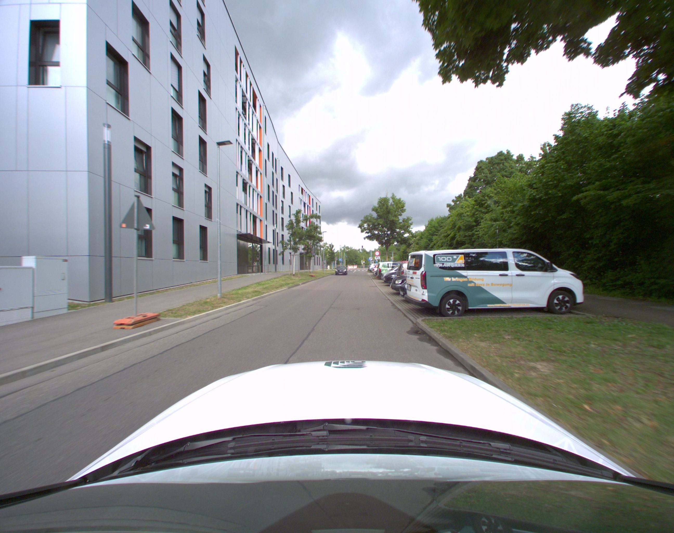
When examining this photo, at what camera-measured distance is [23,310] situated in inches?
242

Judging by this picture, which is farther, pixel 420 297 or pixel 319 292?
pixel 319 292

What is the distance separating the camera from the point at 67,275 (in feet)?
23.4

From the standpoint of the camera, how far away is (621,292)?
33.3ft

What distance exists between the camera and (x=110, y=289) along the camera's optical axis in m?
8.56

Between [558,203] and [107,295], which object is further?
[558,203]

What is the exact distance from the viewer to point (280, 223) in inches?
1618

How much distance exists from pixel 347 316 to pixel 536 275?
550 cm

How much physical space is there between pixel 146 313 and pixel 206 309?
2051mm

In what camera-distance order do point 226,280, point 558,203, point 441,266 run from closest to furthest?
point 441,266 < point 558,203 < point 226,280

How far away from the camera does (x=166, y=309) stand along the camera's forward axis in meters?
7.77

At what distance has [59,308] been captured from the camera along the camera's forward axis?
6.94 m

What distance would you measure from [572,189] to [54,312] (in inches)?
746

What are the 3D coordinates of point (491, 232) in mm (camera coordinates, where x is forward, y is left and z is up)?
(16738, -9934, 2110)

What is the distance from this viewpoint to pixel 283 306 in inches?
360

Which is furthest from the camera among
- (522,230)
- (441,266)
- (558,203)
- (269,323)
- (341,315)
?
(522,230)

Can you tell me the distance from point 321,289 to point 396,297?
5431 mm

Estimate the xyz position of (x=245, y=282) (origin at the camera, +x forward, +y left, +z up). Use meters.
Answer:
(15.95, 6.10, -1.07)

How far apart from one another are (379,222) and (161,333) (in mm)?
23168

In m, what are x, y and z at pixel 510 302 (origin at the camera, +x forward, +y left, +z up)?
(7.20, -4.81, -1.05)

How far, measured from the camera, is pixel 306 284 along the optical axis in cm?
1937

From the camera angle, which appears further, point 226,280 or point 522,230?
point 226,280

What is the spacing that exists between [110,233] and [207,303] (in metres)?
3.94
